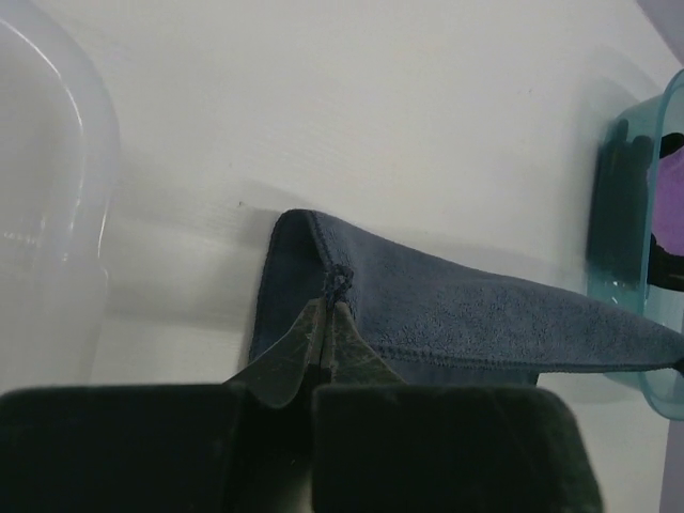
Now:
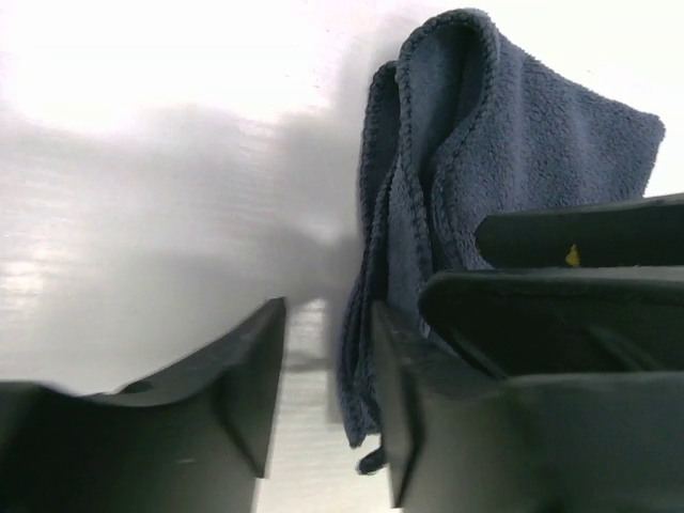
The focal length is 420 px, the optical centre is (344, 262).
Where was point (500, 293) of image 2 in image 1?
moved
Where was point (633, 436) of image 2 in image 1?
on the gripper
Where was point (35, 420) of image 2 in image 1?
on the gripper
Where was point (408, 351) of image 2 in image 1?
on the gripper
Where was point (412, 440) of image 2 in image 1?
on the gripper
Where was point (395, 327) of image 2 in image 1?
on the gripper
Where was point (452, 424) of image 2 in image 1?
on the gripper
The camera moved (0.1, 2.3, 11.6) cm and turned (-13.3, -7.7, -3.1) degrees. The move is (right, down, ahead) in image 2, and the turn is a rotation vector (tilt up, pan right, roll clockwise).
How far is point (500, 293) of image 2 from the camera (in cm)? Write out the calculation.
Same point in image 1: it moved, so can't triangulate
Estimated depth ~ 8.5 cm
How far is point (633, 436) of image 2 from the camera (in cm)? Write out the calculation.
Same point in image 1: it moves with the camera, so can't triangulate
Estimated depth ~ 3.1 cm
